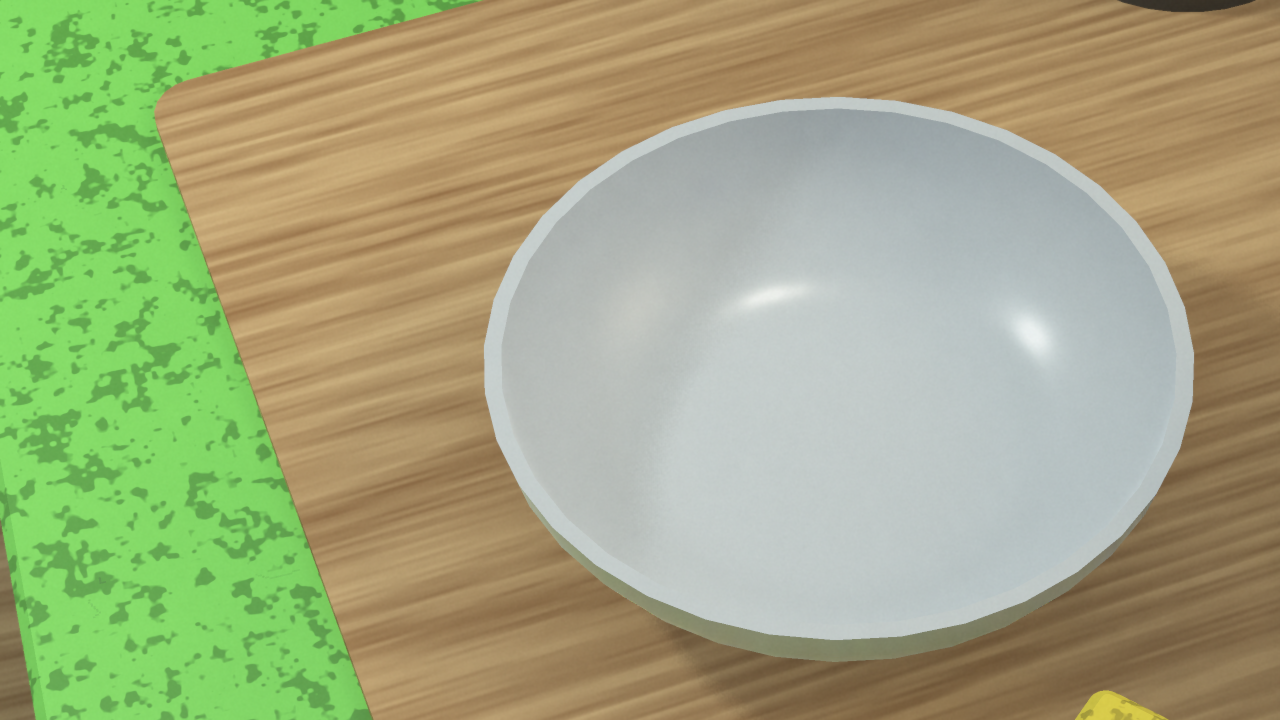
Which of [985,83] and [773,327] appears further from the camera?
[985,83]

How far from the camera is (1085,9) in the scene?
66.3 centimetres

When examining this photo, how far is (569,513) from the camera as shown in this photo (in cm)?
56.3

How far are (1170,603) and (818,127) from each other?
11.0 centimetres

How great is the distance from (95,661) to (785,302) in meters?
0.142

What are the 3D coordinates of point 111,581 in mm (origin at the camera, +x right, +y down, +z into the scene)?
(-93, 39, 582)

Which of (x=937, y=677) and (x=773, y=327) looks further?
(x=773, y=327)

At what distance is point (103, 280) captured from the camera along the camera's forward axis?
628 mm

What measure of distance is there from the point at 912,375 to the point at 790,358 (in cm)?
2.2

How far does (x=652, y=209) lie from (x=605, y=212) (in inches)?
0.41

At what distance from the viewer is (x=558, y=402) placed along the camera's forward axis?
0.583 metres

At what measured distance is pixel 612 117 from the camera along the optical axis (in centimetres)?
64.8

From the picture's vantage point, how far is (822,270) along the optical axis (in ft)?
2.003

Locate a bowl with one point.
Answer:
(838,376)

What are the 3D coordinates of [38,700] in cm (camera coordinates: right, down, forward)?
(-10.4, 5.9, 56.7)

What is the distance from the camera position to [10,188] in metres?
0.645

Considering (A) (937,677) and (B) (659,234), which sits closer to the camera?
(A) (937,677)

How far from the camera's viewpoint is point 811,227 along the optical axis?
611 mm
